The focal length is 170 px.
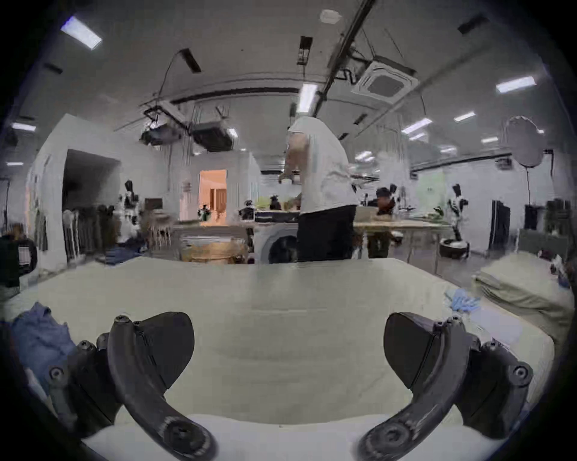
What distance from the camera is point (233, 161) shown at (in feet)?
19.29

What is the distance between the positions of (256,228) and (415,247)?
164.96 inches

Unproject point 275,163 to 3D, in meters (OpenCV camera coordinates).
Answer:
(-0.674, -3.560, 8.623)

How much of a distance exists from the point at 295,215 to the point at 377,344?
114.5cm

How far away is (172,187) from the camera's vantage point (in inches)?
197.76

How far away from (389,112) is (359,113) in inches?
89.89

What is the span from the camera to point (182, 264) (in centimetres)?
83.1

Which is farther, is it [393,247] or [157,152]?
[157,152]

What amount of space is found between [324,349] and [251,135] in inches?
387.67

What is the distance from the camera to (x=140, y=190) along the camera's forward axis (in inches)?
151.20

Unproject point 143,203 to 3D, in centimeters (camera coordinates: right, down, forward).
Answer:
(-445.6, -85.0, 397.6)

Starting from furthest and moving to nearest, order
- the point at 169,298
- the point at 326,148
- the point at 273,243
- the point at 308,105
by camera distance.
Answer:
the point at 308,105 → the point at 273,243 → the point at 326,148 → the point at 169,298

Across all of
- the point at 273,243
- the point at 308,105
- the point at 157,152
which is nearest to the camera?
the point at 273,243

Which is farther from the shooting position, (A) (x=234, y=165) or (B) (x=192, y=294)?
(A) (x=234, y=165)

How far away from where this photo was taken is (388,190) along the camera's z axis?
2.08 metres

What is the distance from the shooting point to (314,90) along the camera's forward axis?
277.5 centimetres

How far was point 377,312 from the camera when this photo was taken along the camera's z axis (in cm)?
42.8

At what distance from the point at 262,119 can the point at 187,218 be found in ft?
18.18

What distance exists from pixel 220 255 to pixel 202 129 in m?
4.66

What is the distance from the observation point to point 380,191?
2.12 metres

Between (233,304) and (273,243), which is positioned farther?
(273,243)

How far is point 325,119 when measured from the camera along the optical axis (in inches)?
268.42

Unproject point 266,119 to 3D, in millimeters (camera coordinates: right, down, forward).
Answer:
(-1023, -5269, 6918)
